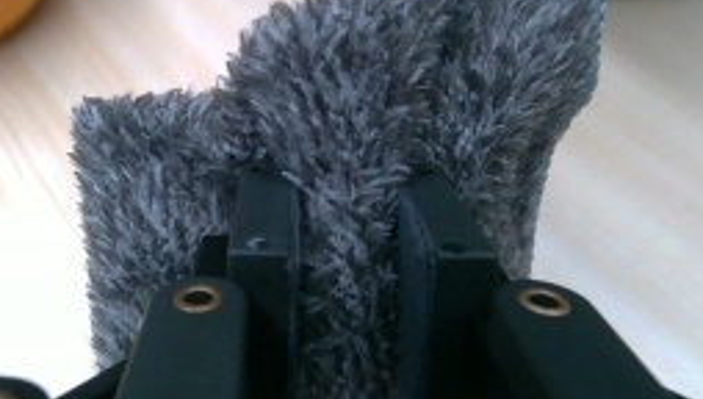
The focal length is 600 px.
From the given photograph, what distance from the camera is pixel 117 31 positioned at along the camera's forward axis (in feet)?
0.804

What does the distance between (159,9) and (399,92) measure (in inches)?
7.93

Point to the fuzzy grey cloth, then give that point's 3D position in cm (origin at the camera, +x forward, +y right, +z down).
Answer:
(424, 90), at (9.1, 1.1, -1.6)

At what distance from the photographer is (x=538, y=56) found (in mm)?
95

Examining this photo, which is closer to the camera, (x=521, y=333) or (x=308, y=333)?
(x=521, y=333)

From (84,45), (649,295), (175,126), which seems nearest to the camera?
(175,126)

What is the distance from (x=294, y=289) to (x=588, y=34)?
6.3cm

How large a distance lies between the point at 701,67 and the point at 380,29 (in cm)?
22.5

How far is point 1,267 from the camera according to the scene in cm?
19.4

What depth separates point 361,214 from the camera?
3.43 inches

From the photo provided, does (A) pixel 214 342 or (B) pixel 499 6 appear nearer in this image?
(A) pixel 214 342

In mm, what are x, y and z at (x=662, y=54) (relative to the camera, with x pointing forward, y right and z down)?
(263, 128, -61)

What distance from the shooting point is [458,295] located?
0.076 m

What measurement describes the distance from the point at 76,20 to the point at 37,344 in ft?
0.465

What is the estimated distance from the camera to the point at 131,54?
0.241 meters

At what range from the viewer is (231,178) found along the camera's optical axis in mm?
87

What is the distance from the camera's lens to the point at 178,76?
0.237 metres

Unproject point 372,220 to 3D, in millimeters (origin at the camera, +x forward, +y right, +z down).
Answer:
(88, 3, 3)
